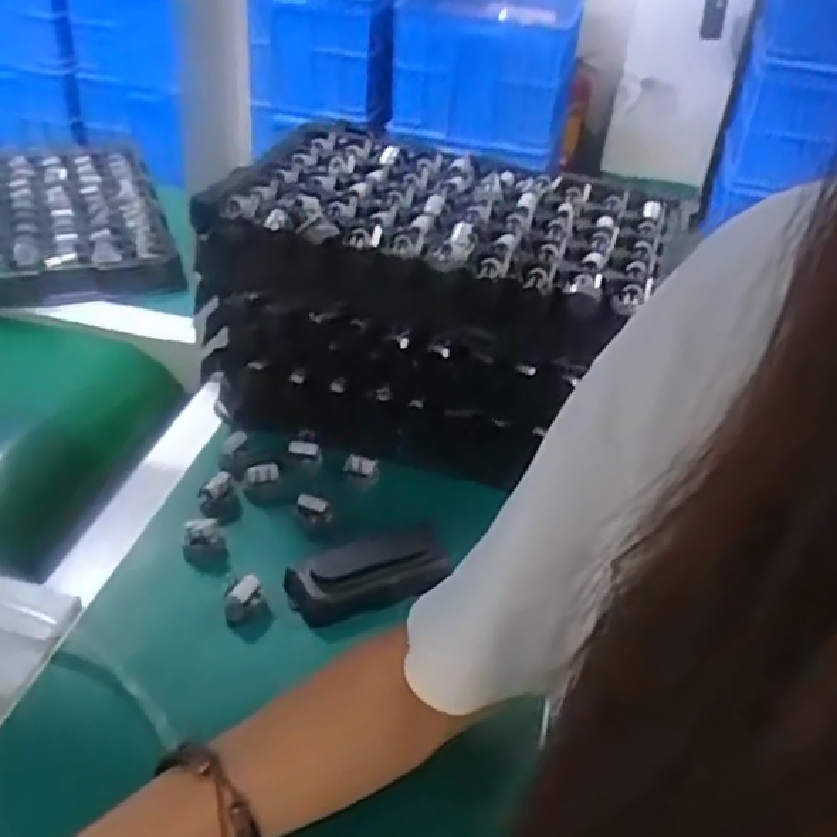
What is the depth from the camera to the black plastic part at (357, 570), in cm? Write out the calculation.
Edges: (288, 600), (444, 550)
Actual size across the view ~ 11.0 cm
Size in the image = sqrt((444 - 288)**2 + (600 - 550)**2) = 164 px
Focal length ~ 880 px
Distance from the camera = focal length * actual size / size in the image = 880 * 11.0 / 164 = 59.0 cm
